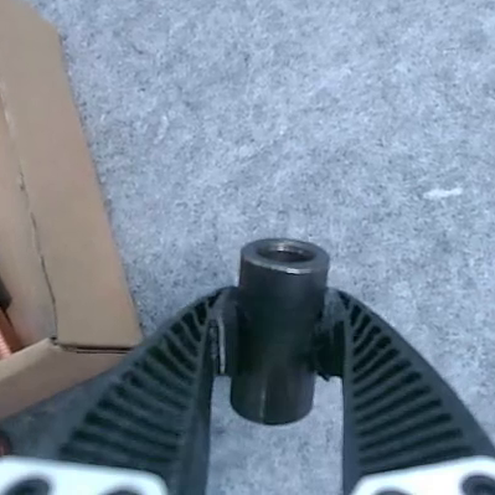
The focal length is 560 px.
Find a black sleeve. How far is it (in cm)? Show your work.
Position in the image: (280, 334)
Edges: (257, 422), (282, 239)
Size in pixels = √((282 - 257)² + (422 - 239)²) = 185 px
Physical size ≈ 4.1 cm
Distance from the camera = focal length · physical size / size in pixels = 560 · 4.1 / 185 = 12.4 cm
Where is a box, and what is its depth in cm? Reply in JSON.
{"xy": [36, 174], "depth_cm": 17.6}
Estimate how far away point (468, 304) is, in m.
0.181
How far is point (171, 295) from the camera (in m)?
0.202
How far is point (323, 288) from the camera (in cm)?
12.2
